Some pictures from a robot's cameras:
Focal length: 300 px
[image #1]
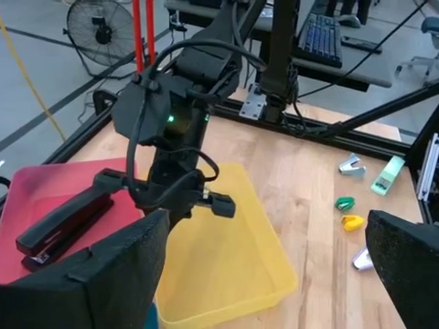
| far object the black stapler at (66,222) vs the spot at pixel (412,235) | The black stapler at (66,222) |
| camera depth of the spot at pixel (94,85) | 2.54 m |
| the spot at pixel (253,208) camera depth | 0.50 m |
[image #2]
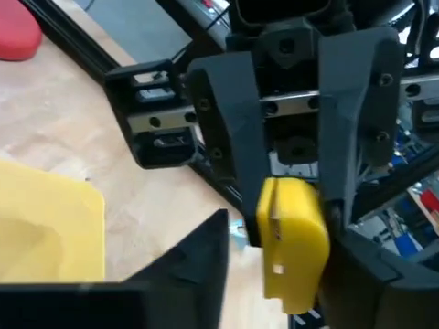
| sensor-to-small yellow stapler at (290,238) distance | 0.08 m |
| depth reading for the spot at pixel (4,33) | 0.40 m |
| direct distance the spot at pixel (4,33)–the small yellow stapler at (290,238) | 0.48 m |
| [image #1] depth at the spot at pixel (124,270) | 0.08 m |
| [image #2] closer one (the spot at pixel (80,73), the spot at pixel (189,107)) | The spot at pixel (189,107) |
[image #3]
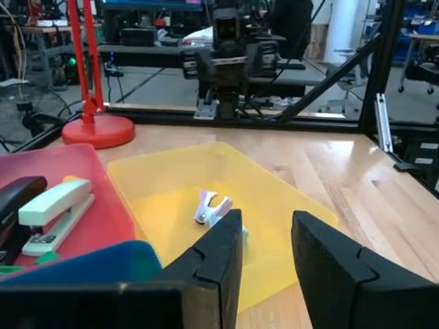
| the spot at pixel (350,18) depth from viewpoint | 4.30 m |
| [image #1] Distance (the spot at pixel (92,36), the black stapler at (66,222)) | 2.46 m |
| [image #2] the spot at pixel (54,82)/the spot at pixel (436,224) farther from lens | The spot at pixel (436,224) |
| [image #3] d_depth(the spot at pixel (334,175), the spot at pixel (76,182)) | 0.12 m |
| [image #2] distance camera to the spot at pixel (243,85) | 0.12 m |
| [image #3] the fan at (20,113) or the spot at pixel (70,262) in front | The spot at pixel (70,262) |
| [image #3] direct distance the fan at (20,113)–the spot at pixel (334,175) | 2.61 m |
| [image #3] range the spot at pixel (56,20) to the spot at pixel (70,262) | 5.11 m |
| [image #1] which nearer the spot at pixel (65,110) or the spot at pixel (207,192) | The spot at pixel (207,192) |
